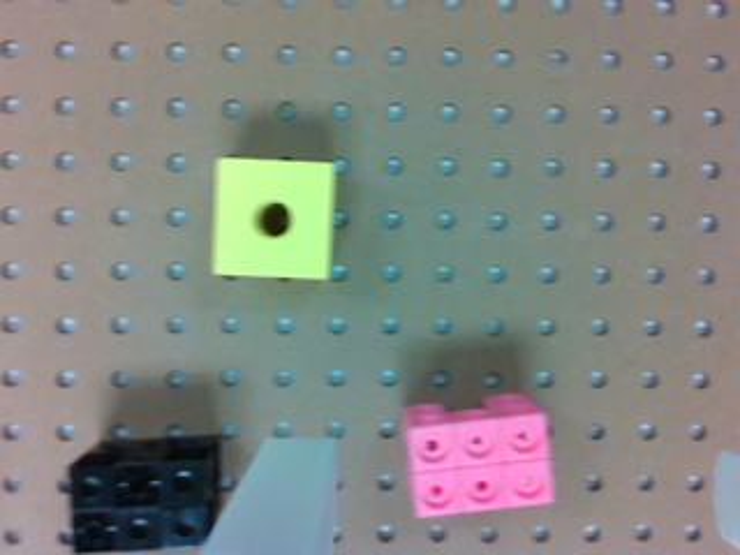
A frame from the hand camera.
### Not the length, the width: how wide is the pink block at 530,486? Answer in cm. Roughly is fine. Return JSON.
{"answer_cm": 2}

